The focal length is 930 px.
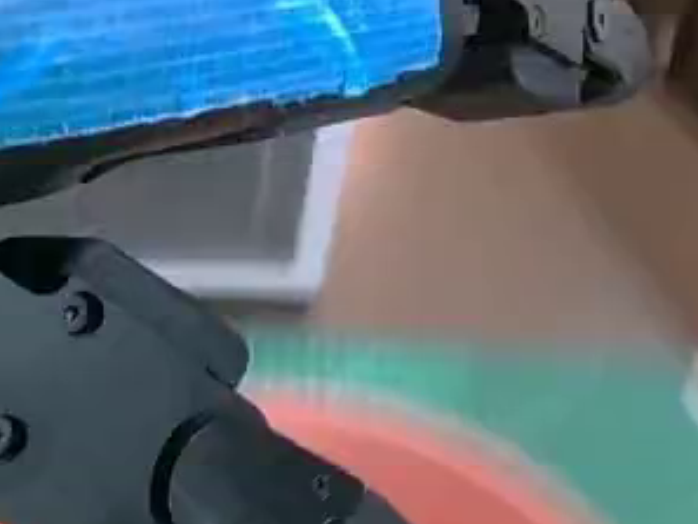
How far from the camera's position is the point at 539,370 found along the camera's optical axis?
18.87 inches

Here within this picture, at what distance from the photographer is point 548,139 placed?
8.595 feet

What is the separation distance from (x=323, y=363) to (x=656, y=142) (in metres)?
2.542

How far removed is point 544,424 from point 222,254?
100.0cm

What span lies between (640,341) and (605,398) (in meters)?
1.468

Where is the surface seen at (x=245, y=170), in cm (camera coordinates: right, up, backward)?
(-15.2, 13.8, -140.4)

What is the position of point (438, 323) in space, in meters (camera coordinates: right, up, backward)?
(0.172, -0.116, -1.752)

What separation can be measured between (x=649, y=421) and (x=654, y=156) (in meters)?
2.372

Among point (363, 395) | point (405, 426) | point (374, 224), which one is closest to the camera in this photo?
point (405, 426)

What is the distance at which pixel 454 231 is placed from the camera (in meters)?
2.075

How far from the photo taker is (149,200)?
4.649 ft

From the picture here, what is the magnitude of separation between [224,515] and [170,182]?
1345 mm

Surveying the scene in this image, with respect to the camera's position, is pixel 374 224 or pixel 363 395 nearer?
pixel 363 395

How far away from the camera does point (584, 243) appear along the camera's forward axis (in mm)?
2162

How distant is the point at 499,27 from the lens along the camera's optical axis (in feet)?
0.400

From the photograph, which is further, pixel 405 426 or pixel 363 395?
pixel 363 395

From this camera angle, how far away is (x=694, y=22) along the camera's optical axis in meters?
2.825

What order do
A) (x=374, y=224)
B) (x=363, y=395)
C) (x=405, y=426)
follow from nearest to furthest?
(x=405, y=426)
(x=363, y=395)
(x=374, y=224)

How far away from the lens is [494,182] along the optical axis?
2332 millimetres

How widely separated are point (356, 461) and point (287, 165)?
112.3 cm

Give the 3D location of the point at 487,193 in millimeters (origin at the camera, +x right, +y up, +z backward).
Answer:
(344, 169, -2259)

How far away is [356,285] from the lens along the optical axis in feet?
5.908
